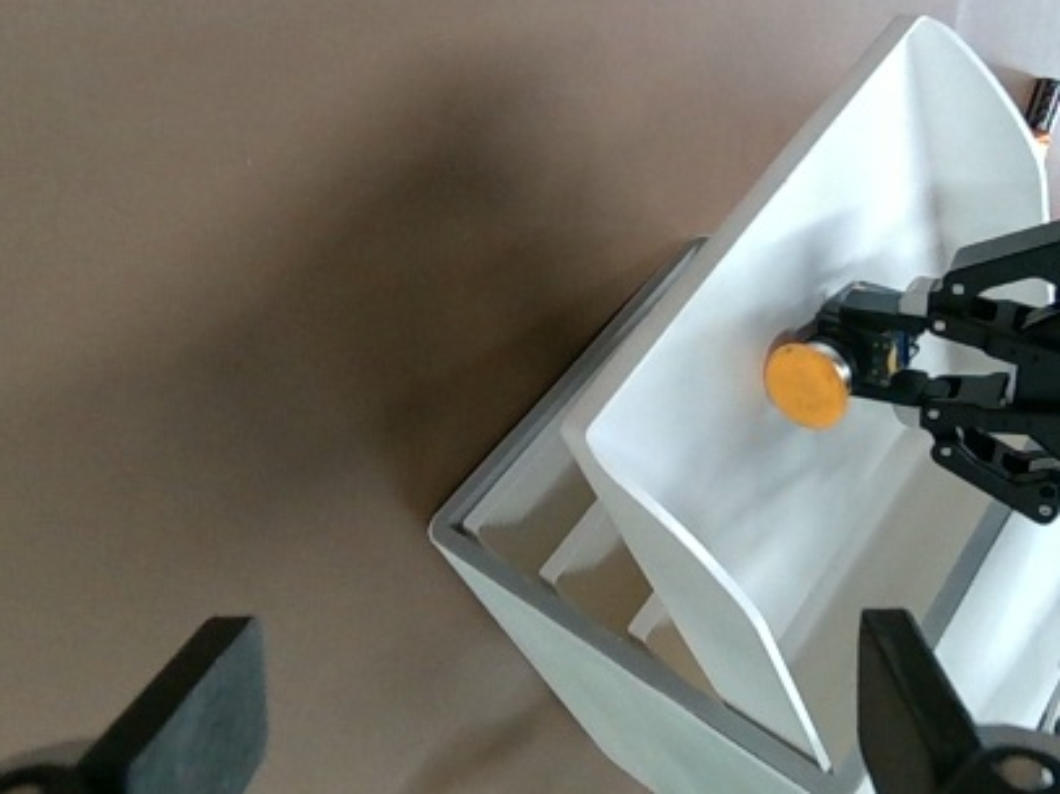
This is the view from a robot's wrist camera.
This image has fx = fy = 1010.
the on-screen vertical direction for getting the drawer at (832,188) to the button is down
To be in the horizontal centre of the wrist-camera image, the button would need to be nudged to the left.
